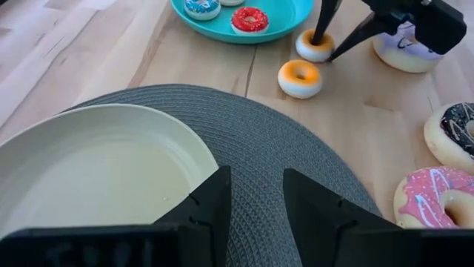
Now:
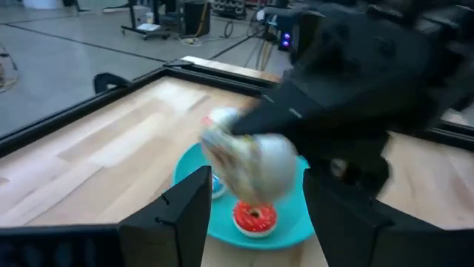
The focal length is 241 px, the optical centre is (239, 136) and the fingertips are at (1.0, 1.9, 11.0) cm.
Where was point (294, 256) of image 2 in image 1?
[285, 48]
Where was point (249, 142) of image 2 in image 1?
out of view
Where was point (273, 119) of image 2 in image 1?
out of view
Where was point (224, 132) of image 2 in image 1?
out of view
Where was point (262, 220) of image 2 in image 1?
[257, 21]
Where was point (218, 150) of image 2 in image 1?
out of view
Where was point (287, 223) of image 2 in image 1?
[280, 22]
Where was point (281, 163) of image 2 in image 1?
out of view
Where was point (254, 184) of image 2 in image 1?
out of view
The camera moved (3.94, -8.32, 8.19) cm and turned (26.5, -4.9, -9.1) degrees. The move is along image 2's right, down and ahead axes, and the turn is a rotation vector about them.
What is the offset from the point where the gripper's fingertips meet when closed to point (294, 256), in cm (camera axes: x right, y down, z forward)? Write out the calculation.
Match in image 1: (285, 48)
Lens distortion: small
Without the rotation = (285, 48) rotated by (-26.5, 4.9, 9.1) degrees = (308, 172)
Shift in y = 172 − 256 = -84 px
Pixels from centre = 172 − 136 = 36 px
Depth = (focal length × move down − pixels from centre × move ahead) ÷ shift = (241 × (-8.32) − 36 × 8.19) ÷ (-84) = (-2005.12 − 294.84) ÷ (-84) = -2299.96 ÷ (-84) = 27.4 cm
Right of the camera ≈ 6.3 cm
Down from the camera ≈ 13.8 cm
From the fingertips = (right, down, depth) − fingertips = (6.3, 13.8, 27.4) − (1.0, 1.9, 11.0) = (5.3, 11.9, 16.4) cm
Between the fingers? no
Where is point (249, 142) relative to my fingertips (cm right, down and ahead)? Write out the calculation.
Match in image 1: out of view, so can't triangulate
Depth by eye ≈ 11.7 cm
Right of the camera = (x − centre x) × depth ÷ focal length = (249 − 239) × 11.7 ÷ 241 = 0.5 cm
Down from the camera = (y − centre y) × depth ÷ focal length = (142 − 136) × 11.7 ÷ 241 = 0.3 cm
From the fingertips = (right, down, depth) − fingertips = (0.5, 0.3, 11.7) − (1.0, 1.9, 11.0) = (-0.5, -1.6, 0.7) cm
Between the fingers? maybe
